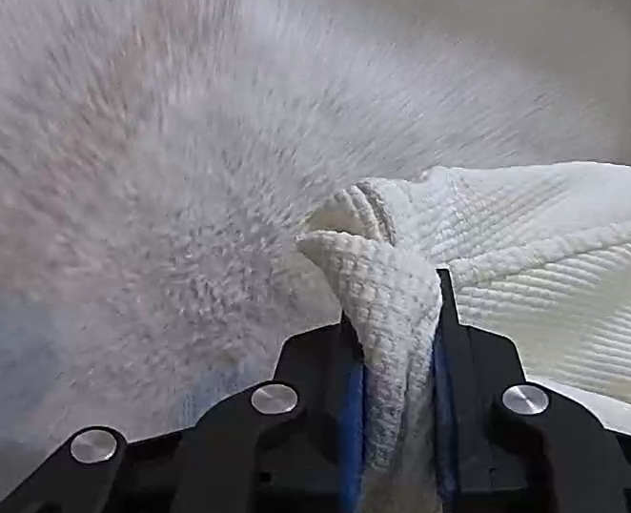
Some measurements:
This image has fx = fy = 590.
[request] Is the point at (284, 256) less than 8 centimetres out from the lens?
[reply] No
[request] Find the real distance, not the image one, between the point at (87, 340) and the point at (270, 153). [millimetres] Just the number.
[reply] 78
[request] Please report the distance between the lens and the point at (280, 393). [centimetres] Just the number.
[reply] 8.3
